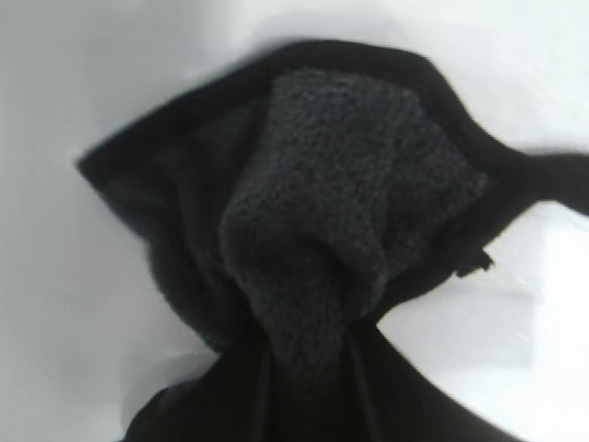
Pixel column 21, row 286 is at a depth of eleven centimetres.
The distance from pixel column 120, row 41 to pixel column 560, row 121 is nine centimetres.
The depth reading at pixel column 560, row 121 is ten centimetres.
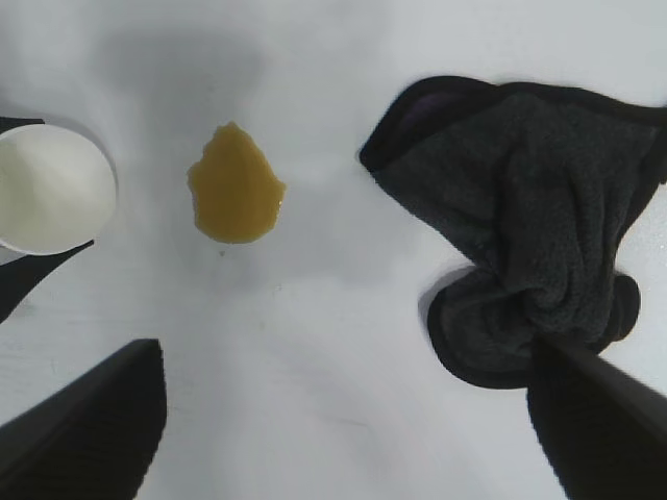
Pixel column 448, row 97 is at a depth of twenty-four centimetres.
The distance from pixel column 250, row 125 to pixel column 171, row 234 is seven centimetres.
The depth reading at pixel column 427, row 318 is twenty-five centimetres.
